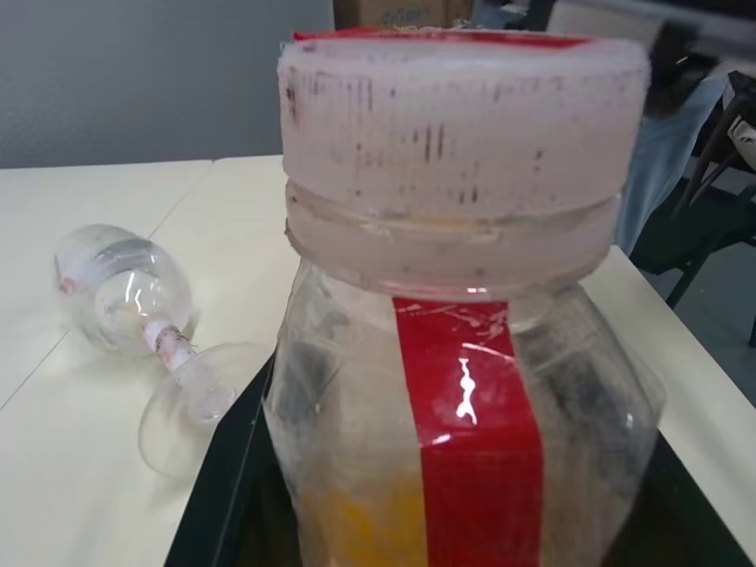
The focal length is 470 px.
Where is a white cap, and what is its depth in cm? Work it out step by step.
Position in the image: (440, 130)
Edges: (284, 163), (627, 163)
Apparent span = 627 − 284 = 343 px
Physical span ≈ 4.6 cm
Distance = focal length × physical span ÷ apparent span = 470 × 4.6 ÷ 343 = 6.3 cm
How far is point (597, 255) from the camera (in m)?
0.066
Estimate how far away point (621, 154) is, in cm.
6.1
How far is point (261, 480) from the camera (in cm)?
6.1
